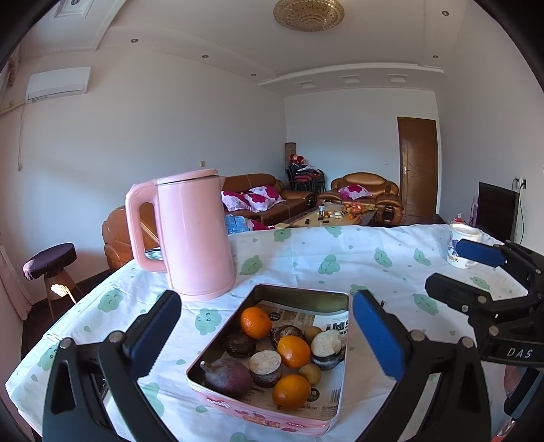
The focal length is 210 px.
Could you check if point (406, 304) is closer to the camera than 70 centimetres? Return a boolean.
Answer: True
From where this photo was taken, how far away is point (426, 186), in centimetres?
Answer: 322.3 centimetres
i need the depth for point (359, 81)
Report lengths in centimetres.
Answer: 300.6 centimetres
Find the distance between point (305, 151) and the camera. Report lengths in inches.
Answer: 174.3 inches
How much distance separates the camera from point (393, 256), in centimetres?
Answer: 45.1 centimetres
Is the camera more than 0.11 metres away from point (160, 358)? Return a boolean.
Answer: True
